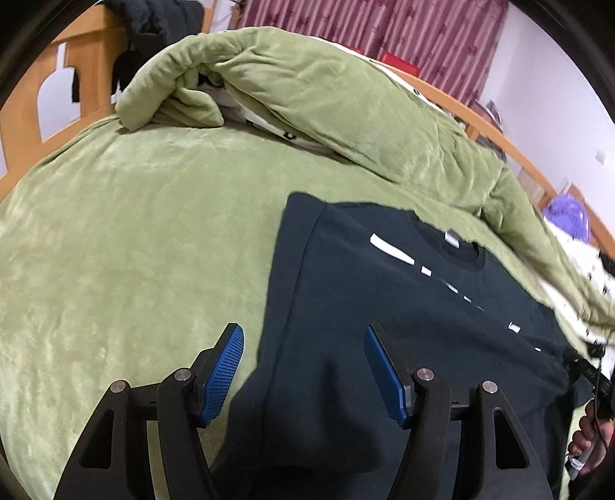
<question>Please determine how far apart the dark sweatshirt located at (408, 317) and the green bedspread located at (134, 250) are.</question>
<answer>approx 275 millimeters</answer>
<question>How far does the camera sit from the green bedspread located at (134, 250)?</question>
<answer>The depth is 190 millimeters.</answer>
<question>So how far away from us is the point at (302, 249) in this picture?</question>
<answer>221 millimeters.</answer>
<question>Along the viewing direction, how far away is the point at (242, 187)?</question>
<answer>That's 291 millimeters.</answer>
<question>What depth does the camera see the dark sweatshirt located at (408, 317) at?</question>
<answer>208 millimeters from the camera.</answer>
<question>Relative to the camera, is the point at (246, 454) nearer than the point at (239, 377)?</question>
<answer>Yep.</answer>
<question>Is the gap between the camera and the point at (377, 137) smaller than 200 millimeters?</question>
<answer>Nope.</answer>
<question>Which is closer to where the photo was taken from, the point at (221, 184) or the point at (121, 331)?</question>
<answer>Pretty sure it's the point at (121, 331).</answer>
